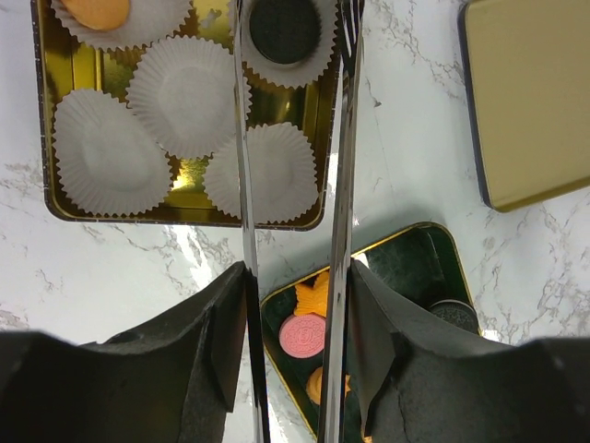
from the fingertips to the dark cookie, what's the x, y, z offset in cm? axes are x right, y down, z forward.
(-0.9, -14.3, 8.3)
